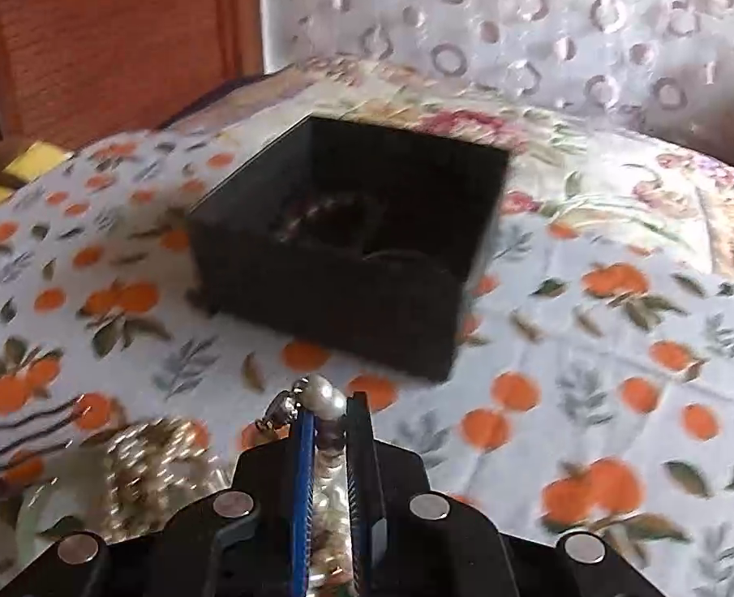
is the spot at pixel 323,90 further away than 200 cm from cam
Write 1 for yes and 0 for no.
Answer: 0
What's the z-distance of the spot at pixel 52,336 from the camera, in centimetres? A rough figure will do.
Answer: 23 cm
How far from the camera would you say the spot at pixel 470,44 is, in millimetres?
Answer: 1853 mm
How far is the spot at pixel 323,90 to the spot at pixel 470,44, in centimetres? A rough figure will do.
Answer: 99 cm
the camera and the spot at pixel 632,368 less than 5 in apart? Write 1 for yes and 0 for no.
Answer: 0
